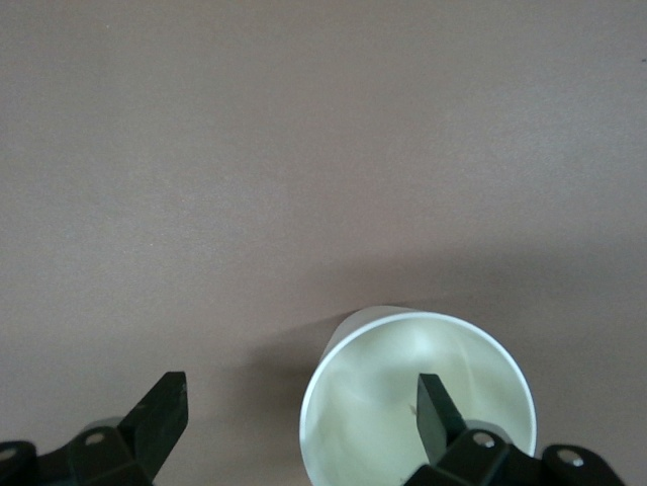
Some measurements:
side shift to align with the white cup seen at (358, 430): 26 mm right
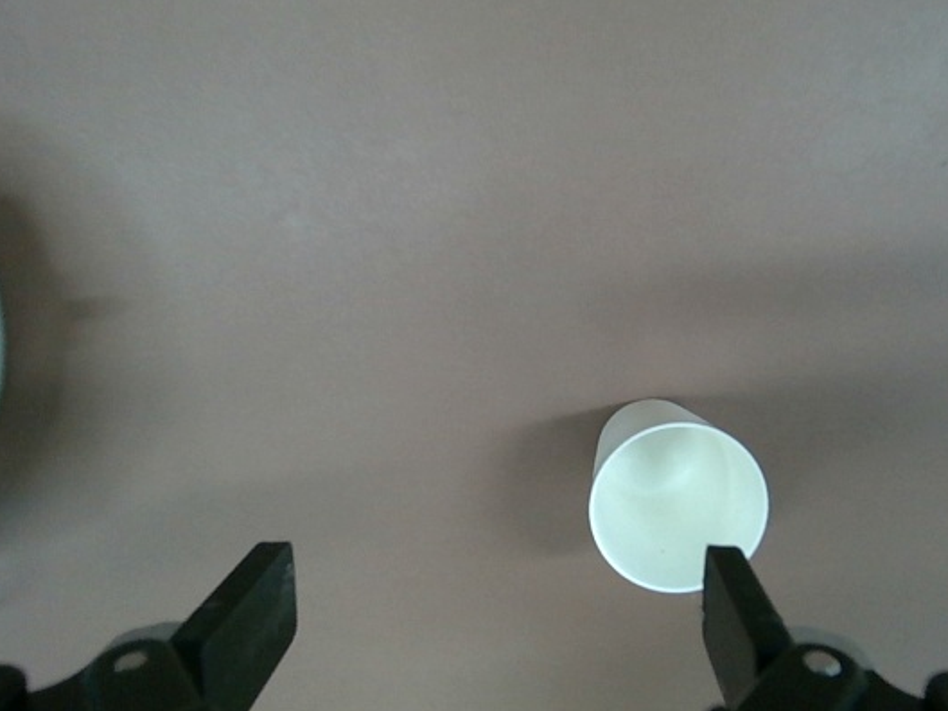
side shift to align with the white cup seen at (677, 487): 84 mm right
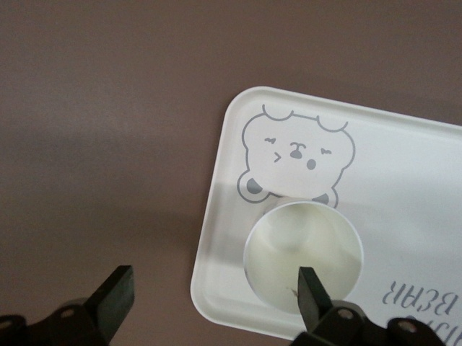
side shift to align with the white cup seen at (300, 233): 73 mm right
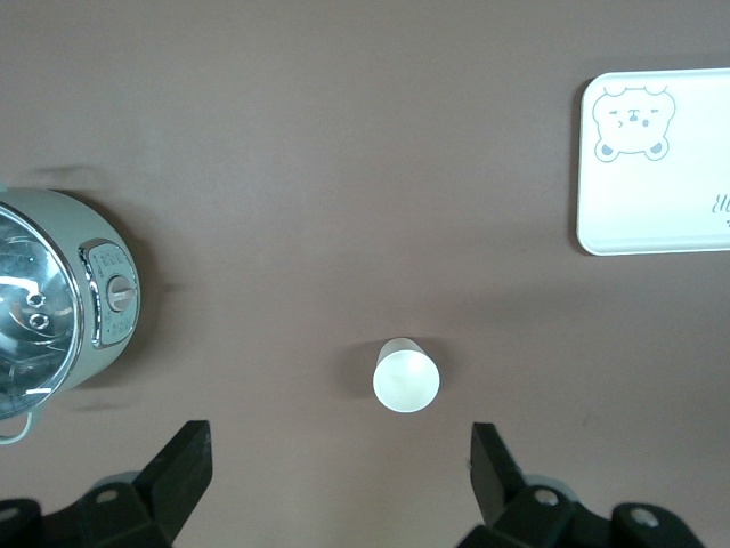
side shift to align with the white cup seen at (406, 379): 53 mm right
